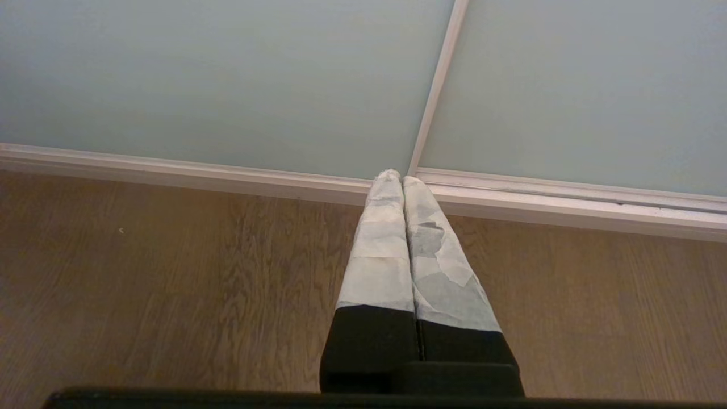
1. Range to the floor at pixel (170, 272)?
Approximately 715 millimeters.
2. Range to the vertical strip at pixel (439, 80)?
Approximately 478 millimeters.
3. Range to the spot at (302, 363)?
Approximately 656 millimeters.
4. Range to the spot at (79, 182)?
Approximately 787 millimeters.
